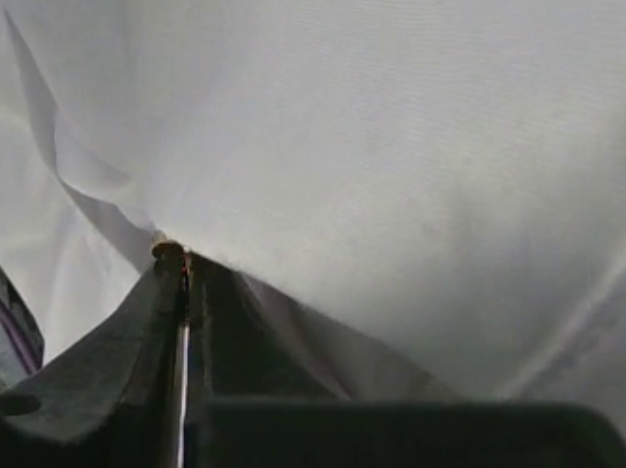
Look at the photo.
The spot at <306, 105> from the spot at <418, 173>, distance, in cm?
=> approximately 2.4 centimeters
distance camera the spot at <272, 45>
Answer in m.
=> approximately 0.122 meters
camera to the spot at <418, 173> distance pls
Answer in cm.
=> approximately 10.8 centimeters
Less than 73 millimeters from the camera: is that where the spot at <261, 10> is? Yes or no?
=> no
